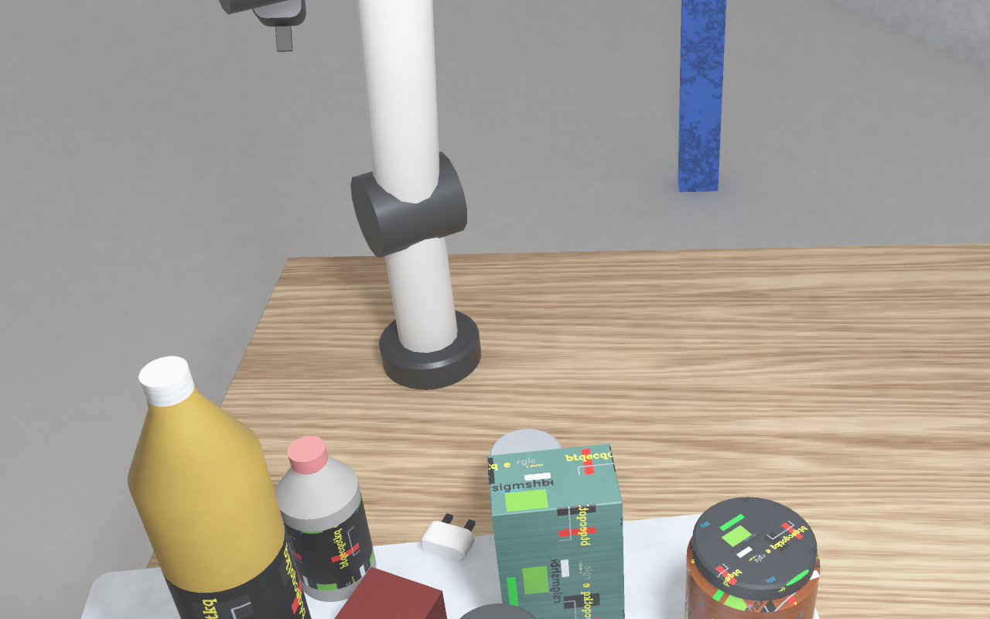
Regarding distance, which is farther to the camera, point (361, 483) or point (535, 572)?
point (361, 483)

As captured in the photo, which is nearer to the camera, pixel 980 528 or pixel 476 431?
pixel 980 528

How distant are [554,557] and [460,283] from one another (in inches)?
21.38

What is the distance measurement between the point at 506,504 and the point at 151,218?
8.831 ft

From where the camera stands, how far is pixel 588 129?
3.43 m

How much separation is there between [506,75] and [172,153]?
3.977 feet

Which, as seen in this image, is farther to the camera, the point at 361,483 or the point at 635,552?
the point at 361,483

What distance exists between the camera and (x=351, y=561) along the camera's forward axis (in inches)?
34.25

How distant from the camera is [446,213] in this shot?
3.312 feet

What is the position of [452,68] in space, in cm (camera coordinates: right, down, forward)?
(-15.8, -90.1, 393.7)

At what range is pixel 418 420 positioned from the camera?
1.07 meters

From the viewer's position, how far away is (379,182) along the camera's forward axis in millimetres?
990

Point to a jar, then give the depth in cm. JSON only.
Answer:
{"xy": [751, 562], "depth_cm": 69.1}

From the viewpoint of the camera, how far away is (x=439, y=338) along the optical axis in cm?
109.6

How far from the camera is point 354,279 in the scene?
129.1 cm

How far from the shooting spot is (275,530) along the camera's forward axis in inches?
28.51

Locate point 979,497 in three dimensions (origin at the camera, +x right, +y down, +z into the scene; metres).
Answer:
(0.425, 0.165, 0.923)

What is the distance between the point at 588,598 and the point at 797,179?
2466 millimetres
